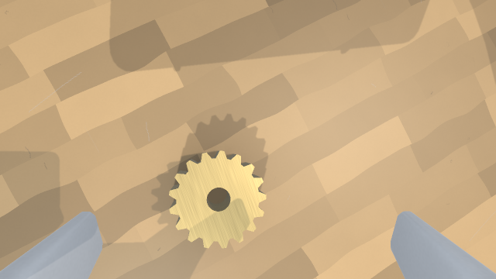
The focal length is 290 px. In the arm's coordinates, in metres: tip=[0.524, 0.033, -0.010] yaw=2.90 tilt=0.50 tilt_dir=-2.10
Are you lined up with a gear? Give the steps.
Gear: at (222, 213)
Going straight down, the gripper lands at: (224, 190)
Offset right in the picture: about -0.003 m
Offset up in the picture: about -0.008 m
Picture right, in the arm's axes = (cos(yaw), sin(yaw)) = (cos(2.90), sin(2.90)) = (-0.971, 0.239)
Picture up, in the arm's axes = (-sin(yaw), cos(yaw)) = (-0.239, -0.971)
Move = offset right * picture right + offset up * picture up = -0.003 * (-0.971, 0.239) + (-0.008) * (-0.239, -0.971) = (0.005, 0.007) m
Goal = tip + move = (0.524, 0.033) + (0.005, 0.007) = (0.529, 0.040) m
Distance to move = sqrt(0.005^2 + 0.007^2) = 0.009 m
Lined up (within 0.02 m)? 0.009 < 0.02, so yes
